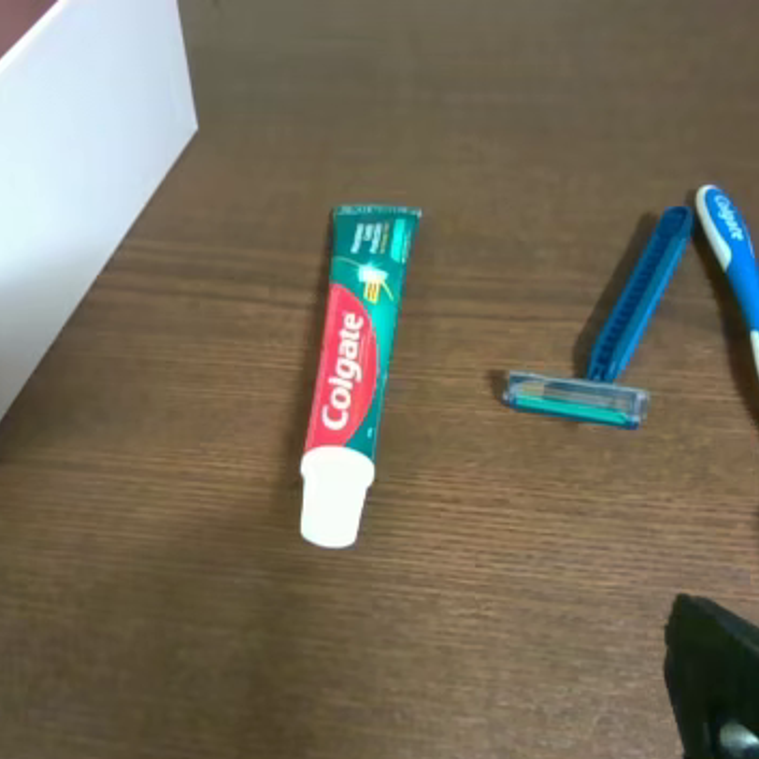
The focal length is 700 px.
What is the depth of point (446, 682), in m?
0.18
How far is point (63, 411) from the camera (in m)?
0.23
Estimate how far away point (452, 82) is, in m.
0.34
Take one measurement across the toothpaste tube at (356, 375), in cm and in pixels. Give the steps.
Actual span ≈ 2.1 cm
Endpoints: (319, 369), (384, 380)
Apparent span = sqrt((384 - 319)^2 + (380 - 369)^2) = 66 px
